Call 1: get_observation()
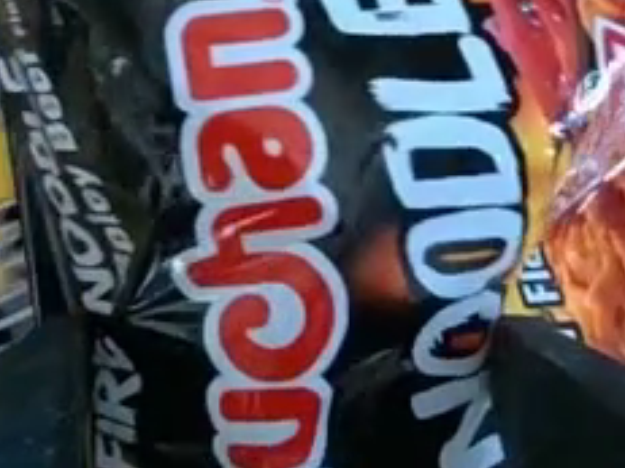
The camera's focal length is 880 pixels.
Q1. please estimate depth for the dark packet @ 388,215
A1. 91 mm

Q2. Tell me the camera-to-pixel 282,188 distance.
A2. 88 mm

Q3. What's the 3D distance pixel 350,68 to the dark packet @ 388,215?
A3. 15 mm

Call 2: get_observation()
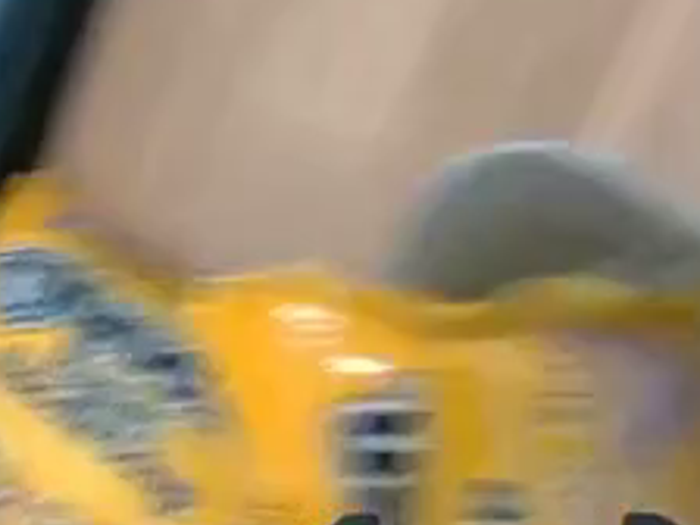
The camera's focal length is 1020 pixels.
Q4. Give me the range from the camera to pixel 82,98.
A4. 300 mm

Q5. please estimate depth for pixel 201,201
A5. 280 mm

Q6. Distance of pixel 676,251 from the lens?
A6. 224 mm

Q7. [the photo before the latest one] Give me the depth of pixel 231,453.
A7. 92 mm

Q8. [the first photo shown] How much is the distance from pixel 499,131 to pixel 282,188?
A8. 25 mm

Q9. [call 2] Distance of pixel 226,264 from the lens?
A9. 275 mm

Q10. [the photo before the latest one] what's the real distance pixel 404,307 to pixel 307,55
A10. 28 mm

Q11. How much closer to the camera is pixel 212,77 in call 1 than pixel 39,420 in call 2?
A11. 176 mm

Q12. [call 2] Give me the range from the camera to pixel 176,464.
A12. 241 mm

